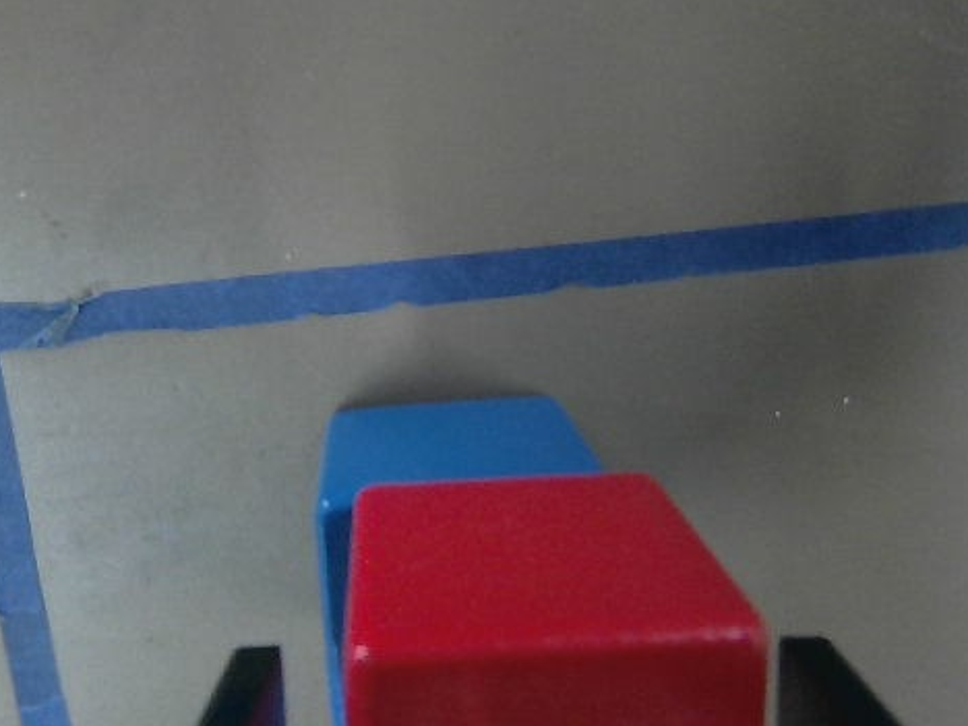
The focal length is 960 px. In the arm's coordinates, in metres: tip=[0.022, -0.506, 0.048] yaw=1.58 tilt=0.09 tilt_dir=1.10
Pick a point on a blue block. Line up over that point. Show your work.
Blue block: at (499, 437)
Spot straight below the gripper: (491, 559)
Error right in the picture ≈ -0.001 m
Error up in the picture ≈ 0.035 m
Picture right, in the arm's axes = (cos(yaw), sin(yaw)) = (cos(1.58), sin(1.58)) = (-0.009, 1.000)
Picture up, in the arm's axes = (-sin(yaw), cos(yaw)) = (-1.000, -0.009)
Move = error right × picture right + error up × picture up = -0.001 × (-0.009, 1.000) + 0.035 × (-1.000, -0.009) = (-0.035, -0.001) m
New position = tip + move = (0.022, -0.506) + (-0.035, -0.001) = (-0.013, -0.507) m
Length of the move = √((-0.035)² + (-0.001)²) = 0.035 m
Lined up before moving (within 0.02 m)? 0.035 ≥ 0.02, so no
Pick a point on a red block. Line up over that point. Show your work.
Red block: at (559, 658)
Spot straight below the gripper: (491, 559)
Error right in the picture ≈ -0.003 m
Error up in the picture ≈ 0.029 m (measured parallel to the ground, though from here the point appears below the landing spot)
Picture right, in the arm's axes = (cos(yaw), sin(yaw)) = (cos(1.58), sin(1.58)) = (-0.009, 1.000)
Picture up, in the arm's axes = (-sin(yaw), cos(yaw)) = (-1.000, -0.009)
Move = error right × picture right + error up × picture up = -0.003 × (-0.009, 1.000) + 0.029 × (-1.000, -0.009) = (-0.029, -0.003) m
New position = tip + move = (0.022, -0.506) + (-0.029, -0.003) = (-0.007, -0.509) m
Length of the move = √((-0.029)² + (-0.003)²) = 0.029 m
Lined up before moving (within 0.02 m)? 0.029 ≥ 0.02, so no
